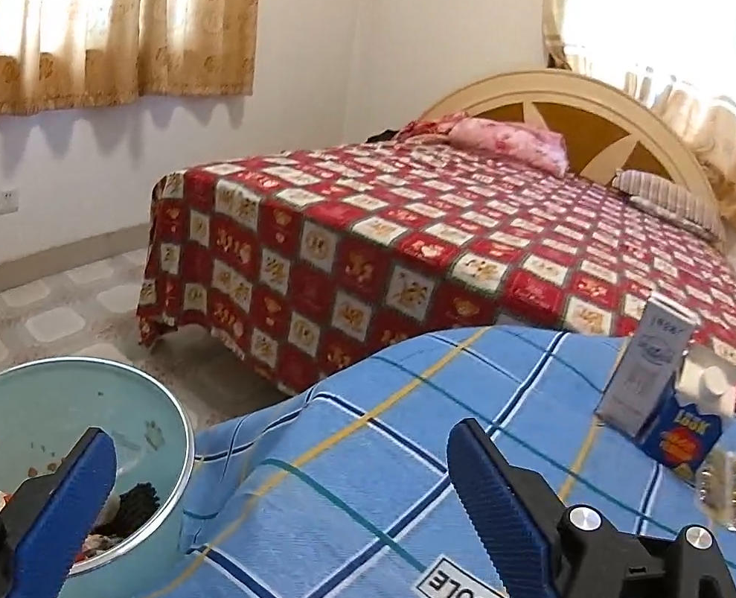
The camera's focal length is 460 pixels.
Which is nearest the camera out of the basin at (23, 412) and the grey-white carton at (644, 375)?
Answer: Of the basin at (23, 412) and the grey-white carton at (644, 375), the camera is closer to the basin.
Which is nearest the camera out of the surface at (94, 89) and the surface at (526, 64)?
Answer: Of the surface at (94, 89) and the surface at (526, 64), the camera is closer to the surface at (94, 89).
Which is nearest the camera out of the surface at (236, 124) and the surface at (487, 175)?
Answer: Of the surface at (236, 124) and the surface at (487, 175), the camera is closer to the surface at (487, 175).
Which is nearest the camera out of the surface at (574, 308) and the surface at (117, 67)?
Answer: Of the surface at (574, 308) and the surface at (117, 67), the camera is closer to the surface at (574, 308).
the camera and the surface at (193, 269) more than 0.5 m apart? (yes/no)
Answer: yes
how far away is the basin at (23, 412) from the grey-white carton at (644, 375)
Answer: The straight-line distance between the grey-white carton at (644, 375) and the basin at (23, 412) is 0.58 m.
